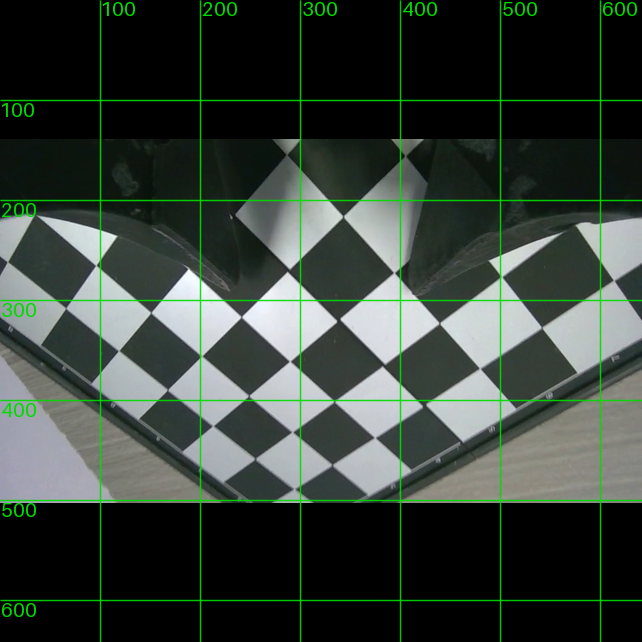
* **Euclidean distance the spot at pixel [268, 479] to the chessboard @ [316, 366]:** 98 millimeters
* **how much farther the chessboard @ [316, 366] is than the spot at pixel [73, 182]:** 129 millimeters
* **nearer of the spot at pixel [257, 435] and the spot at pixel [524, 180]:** The spot at pixel [524, 180]
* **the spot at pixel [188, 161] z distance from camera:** 93 millimeters
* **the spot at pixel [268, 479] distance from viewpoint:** 221 millimeters
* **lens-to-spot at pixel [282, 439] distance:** 204 millimeters
